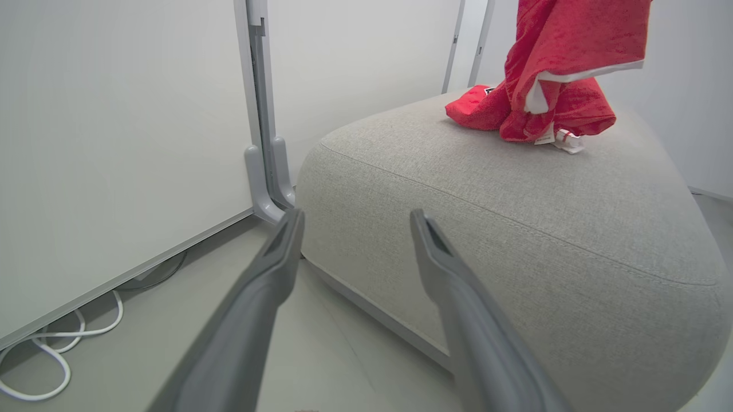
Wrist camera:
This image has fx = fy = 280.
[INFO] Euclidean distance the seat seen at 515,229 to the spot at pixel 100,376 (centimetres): 65.5
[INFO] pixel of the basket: no basket in view
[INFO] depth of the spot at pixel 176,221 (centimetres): 55.9
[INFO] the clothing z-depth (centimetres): 30.2
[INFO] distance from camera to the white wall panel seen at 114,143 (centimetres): 42.9
